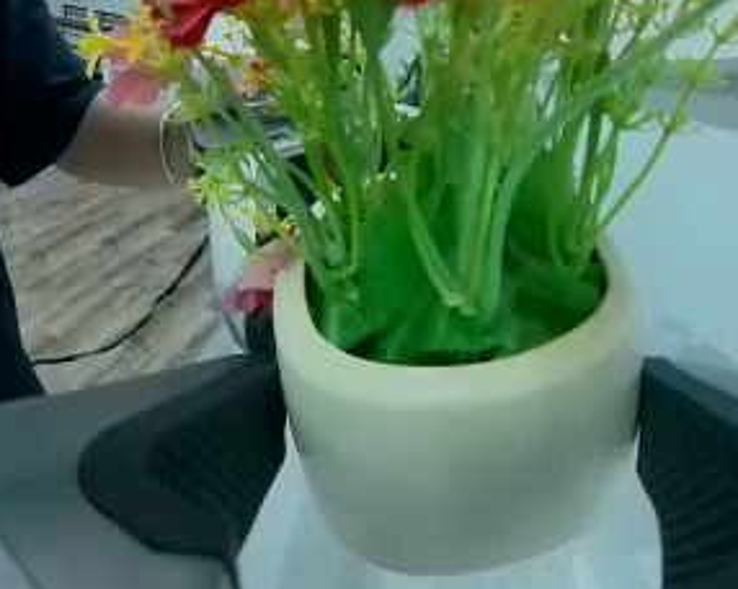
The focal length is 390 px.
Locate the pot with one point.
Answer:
(455, 440)

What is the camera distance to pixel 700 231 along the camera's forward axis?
848 millimetres

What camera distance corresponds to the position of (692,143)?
0.877m

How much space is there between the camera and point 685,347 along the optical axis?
0.892 m

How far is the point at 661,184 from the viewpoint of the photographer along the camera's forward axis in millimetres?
1045

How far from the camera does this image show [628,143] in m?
1.244

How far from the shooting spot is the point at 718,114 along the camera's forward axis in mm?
754

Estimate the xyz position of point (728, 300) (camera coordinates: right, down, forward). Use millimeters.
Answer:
(870, 81, 737)

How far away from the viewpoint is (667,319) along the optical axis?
38.69 inches

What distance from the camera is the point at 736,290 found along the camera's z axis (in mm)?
711
